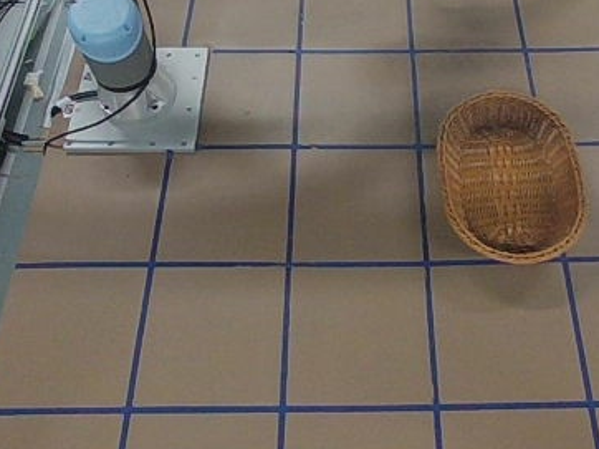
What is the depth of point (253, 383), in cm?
96.2
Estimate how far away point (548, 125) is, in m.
1.13
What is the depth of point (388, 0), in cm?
137.1
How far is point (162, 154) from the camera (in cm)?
117.8
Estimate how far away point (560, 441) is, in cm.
91.7
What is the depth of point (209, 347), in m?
1.00
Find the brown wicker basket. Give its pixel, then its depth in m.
(513, 176), 1.119 m
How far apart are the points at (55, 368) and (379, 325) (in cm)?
52.5
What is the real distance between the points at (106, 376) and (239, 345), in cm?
21.1
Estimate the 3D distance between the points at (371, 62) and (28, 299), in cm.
77.8
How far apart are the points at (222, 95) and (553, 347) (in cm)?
78.1
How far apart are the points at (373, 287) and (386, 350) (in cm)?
10.8
